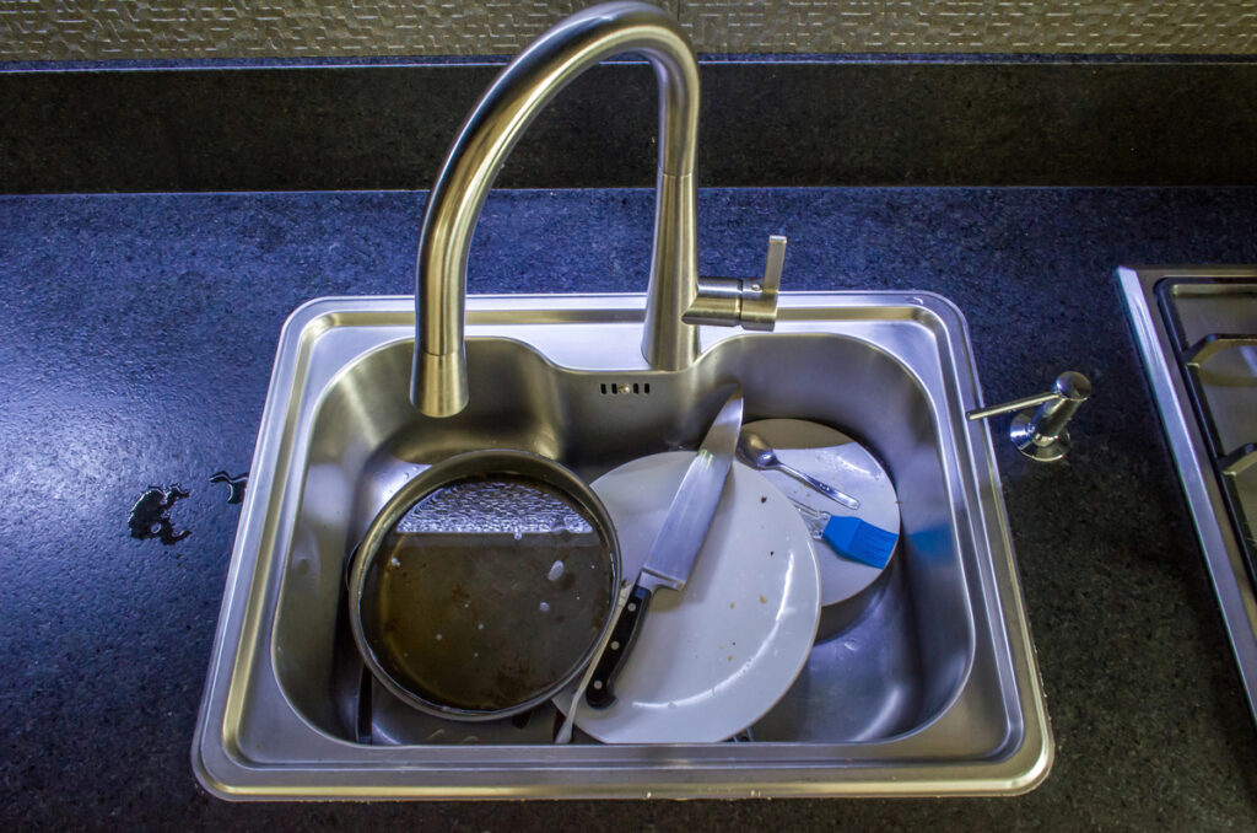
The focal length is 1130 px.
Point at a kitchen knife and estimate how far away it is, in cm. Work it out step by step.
Pixel: (673, 542)
Endpoints: (592, 707), (740, 388)
Size in pixels = sqrt((740 - 592)^2 + (707 - 388)^2) = 352 px
Actual size ≈ 31.0 cm
Depth = focal length * actual size / size in pixels = 1130 * 31.0 / 352 = 99.5 cm
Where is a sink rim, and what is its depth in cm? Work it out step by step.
Pixel: (777, 783)
Endpoints: (230, 569), (1015, 594)
Size in pixels = sqrt((1015 - 230)^2 + (594 - 569)^2) = 785 px
Actual size ≈ 61.4 cm
Depth = focal length * actual size / size in pixels = 1130 * 61.4 / 785 = 88.4 cm
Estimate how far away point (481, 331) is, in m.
1.061
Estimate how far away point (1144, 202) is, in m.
1.153
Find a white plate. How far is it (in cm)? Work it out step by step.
Pixel: (713, 616)
Endpoints: (683, 741), (735, 462)
Size in pixels = sqrt((735 - 683)^2 + (741 - 462)^2) = 284 px
Actual size ≈ 24.2 cm
Depth = focal length * actual size / size in pixels = 1130 * 24.2 / 284 = 96.3 cm
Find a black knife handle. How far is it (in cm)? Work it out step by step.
Pixel: (618, 648)
Endpoints: (593, 708), (642, 586)
Size in pixels = sqrt((642 - 593)^2 + (708 - 586)^2) = 131 px
Actual size ≈ 10.8 cm
Depth = focal length * actual size / size in pixels = 1130 * 10.8 / 131 = 93.2 cm
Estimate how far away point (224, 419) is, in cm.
101.9
